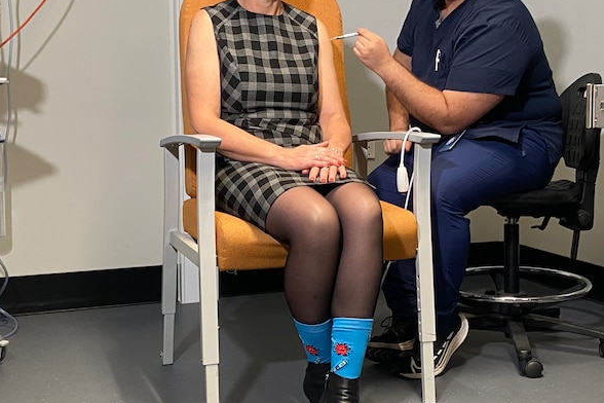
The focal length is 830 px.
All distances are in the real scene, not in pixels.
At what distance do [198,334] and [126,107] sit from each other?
81cm

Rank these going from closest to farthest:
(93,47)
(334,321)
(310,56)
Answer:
(334,321)
(310,56)
(93,47)

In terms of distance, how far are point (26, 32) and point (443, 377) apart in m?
1.67

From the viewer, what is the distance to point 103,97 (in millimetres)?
2760

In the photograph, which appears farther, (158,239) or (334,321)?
(158,239)

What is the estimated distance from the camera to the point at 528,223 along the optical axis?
321 centimetres

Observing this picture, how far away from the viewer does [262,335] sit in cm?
249

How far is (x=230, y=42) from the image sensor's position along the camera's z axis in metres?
1.98

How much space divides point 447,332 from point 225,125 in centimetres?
77

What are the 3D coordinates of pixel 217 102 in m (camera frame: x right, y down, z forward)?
(-0.20, -0.23, 1.94)

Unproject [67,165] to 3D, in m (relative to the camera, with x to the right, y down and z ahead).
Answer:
(-0.77, -0.12, 2.75)

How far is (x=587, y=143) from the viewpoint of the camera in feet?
7.07

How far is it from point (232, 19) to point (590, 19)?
1.39m

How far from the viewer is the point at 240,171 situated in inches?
73.4

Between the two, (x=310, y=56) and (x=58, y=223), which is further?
(x=58, y=223)

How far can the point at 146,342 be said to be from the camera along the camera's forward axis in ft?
7.94

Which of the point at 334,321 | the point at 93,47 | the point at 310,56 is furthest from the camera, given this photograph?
the point at 93,47

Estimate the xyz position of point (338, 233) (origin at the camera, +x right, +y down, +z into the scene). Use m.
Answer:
(0.07, 0.07, 1.68)

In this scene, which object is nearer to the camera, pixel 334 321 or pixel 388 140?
pixel 334 321

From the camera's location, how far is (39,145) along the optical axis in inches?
107

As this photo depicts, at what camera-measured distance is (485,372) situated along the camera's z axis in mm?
2131

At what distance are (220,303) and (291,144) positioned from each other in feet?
3.52

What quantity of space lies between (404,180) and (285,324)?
892mm
